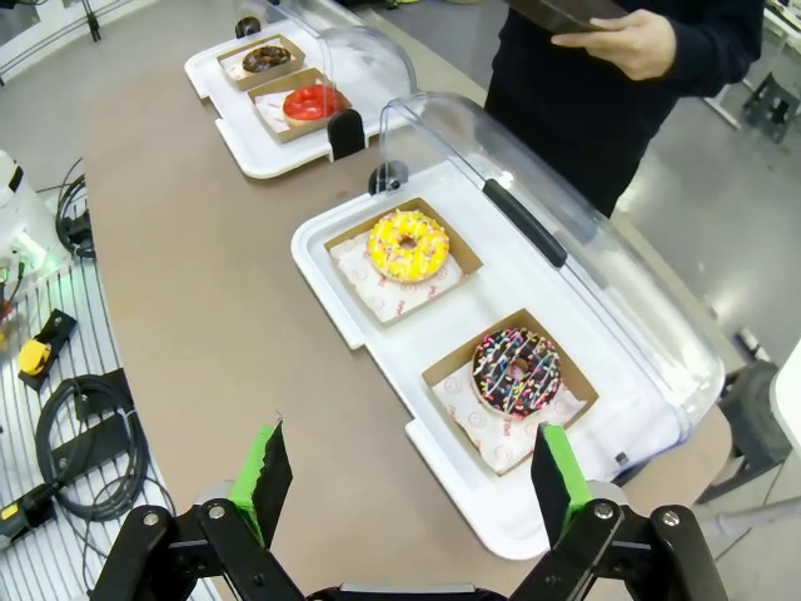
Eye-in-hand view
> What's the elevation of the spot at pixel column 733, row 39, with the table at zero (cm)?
Its height is 29.8 cm.
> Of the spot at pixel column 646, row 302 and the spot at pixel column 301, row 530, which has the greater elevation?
It's the spot at pixel column 646, row 302.
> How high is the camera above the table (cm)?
It's 46.0 cm up.
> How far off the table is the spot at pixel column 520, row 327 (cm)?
It's 2.8 cm up.
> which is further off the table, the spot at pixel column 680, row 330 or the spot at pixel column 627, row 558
It's the spot at pixel column 627, row 558.
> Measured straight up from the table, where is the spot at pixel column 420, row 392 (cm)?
It's 1.6 cm up.
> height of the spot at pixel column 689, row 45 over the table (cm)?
Its height is 28.8 cm.
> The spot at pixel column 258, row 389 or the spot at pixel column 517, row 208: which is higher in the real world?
It's the spot at pixel column 517, row 208.
